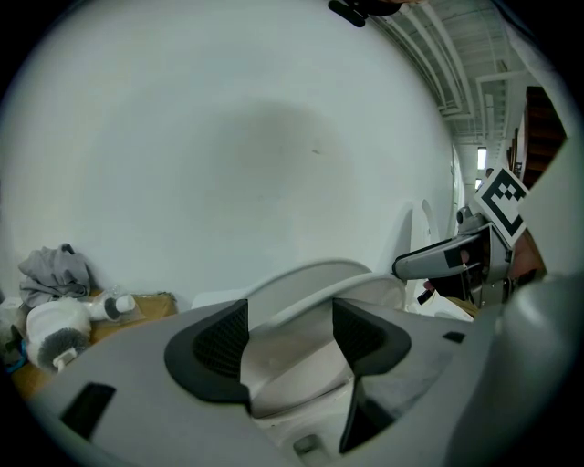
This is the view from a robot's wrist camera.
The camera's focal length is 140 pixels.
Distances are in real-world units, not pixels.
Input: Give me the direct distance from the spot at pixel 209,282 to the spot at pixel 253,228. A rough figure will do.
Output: My estimate is 18 centimeters.
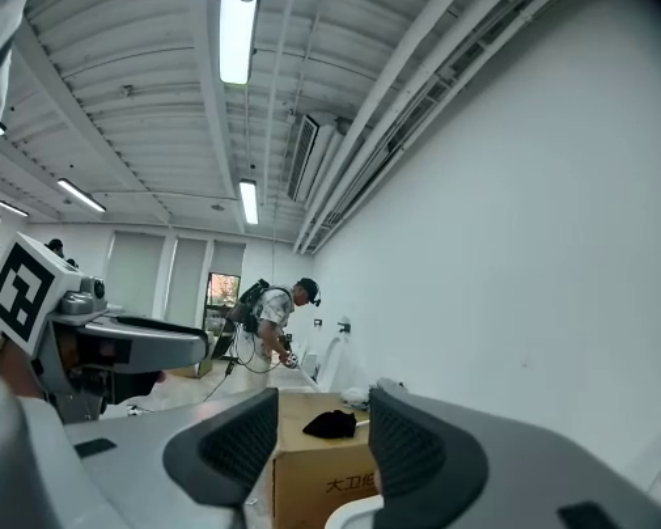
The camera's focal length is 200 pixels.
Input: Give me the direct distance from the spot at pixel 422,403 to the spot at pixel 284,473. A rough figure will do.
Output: My estimate is 93 centimeters.
